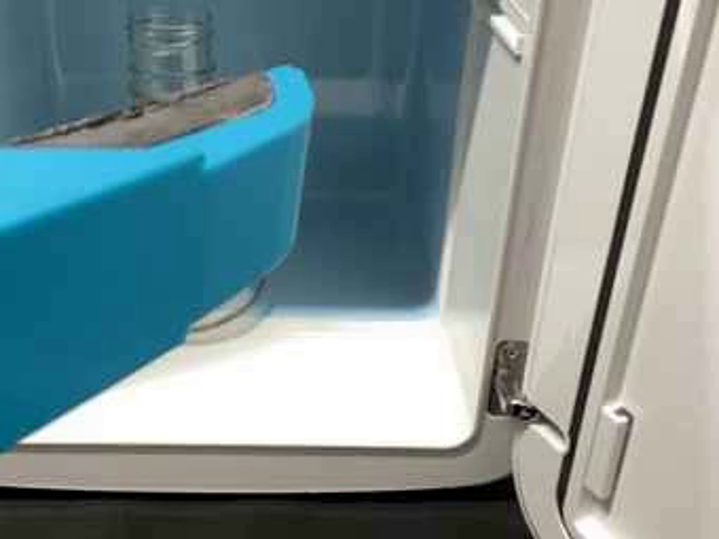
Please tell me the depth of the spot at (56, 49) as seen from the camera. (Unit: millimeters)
473mm.
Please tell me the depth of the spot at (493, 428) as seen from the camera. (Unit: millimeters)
371mm.
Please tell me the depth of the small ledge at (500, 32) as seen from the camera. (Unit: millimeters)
320mm.
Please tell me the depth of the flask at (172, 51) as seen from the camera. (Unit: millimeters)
361mm.
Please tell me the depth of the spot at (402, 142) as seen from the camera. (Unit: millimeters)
531mm.
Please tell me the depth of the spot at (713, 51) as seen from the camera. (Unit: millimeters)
245mm.
